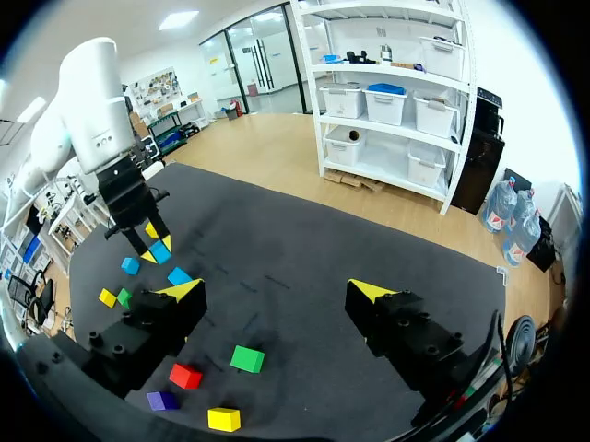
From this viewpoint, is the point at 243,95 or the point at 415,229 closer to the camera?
the point at 415,229

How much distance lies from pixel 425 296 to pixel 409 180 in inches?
49.88

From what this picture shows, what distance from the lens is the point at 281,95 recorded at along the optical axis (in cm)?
316.0

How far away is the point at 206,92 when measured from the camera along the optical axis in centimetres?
349.0

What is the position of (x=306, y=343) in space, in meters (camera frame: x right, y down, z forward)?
(0.031, 0.167, 0.210)

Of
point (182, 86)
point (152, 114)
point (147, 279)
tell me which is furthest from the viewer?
point (182, 86)

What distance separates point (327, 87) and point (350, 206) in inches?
35.61

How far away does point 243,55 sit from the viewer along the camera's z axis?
284.0cm

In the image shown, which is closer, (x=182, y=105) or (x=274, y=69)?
(x=274, y=69)

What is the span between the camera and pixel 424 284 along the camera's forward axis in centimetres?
22.3

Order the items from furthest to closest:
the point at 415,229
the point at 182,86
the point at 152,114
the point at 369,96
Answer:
the point at 182,86, the point at 152,114, the point at 415,229, the point at 369,96

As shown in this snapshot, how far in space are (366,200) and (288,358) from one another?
53.10 inches

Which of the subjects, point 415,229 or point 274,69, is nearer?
point 415,229

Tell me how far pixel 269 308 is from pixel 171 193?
0.50 m

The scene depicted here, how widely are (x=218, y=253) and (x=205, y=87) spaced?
14.824ft

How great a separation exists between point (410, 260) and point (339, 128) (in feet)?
4.84

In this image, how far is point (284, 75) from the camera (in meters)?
2.83

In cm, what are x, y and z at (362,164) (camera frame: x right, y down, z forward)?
(63.2, -39.8, 141.7)

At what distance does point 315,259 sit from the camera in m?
0.30

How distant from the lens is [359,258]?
11.27 inches

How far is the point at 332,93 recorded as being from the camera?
1.11 m

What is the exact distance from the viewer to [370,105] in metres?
1.03

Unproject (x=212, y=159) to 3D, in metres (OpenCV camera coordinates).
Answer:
(-0.945, -0.739, 2.436)
